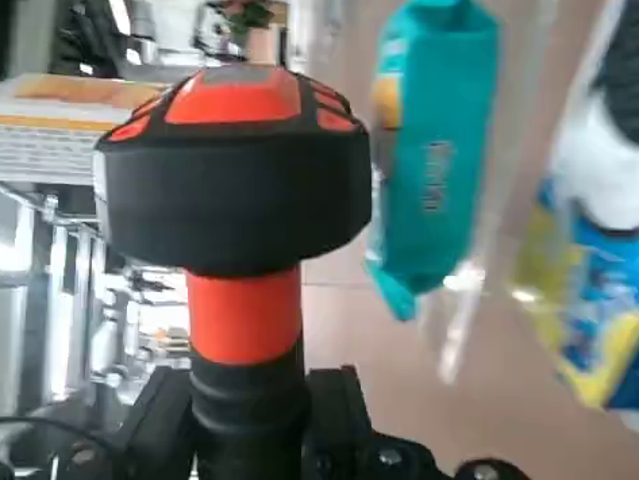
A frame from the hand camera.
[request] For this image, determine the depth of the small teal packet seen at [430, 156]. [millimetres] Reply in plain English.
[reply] Measured from the camera, the small teal packet seen at [430, 156] is 180 mm away.
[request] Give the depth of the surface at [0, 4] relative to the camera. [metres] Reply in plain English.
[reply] The z-distance from the camera to the surface at [0, 4] is 5.129 m.
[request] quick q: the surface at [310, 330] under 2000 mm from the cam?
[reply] Yes
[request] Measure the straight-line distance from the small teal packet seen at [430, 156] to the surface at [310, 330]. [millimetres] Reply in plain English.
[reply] The straight-line distance between the small teal packet seen at [430, 156] and the surface at [310, 330] is 869 mm.
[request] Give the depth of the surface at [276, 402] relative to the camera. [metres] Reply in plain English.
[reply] From the lens, the surface at [276, 402] is about 0.114 m away.
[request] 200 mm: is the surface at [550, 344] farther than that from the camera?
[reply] No
